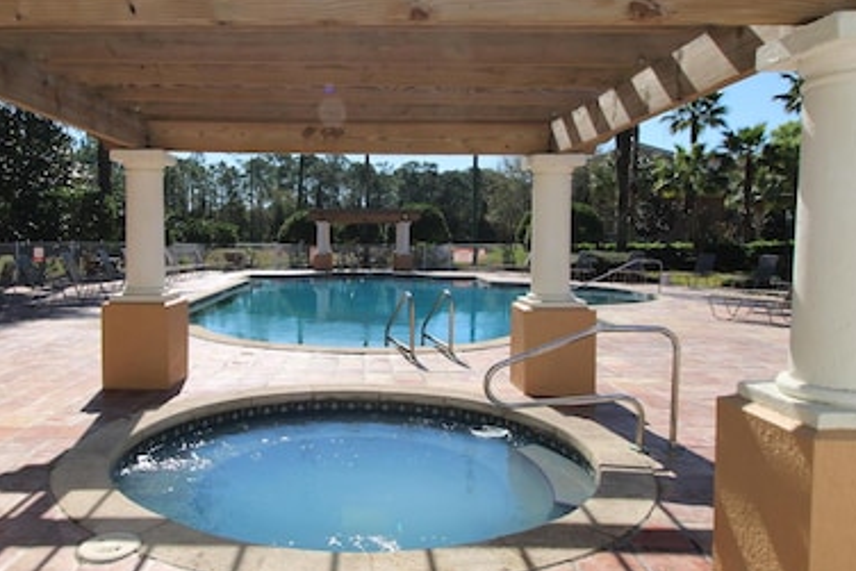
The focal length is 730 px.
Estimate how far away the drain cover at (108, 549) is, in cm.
378.7
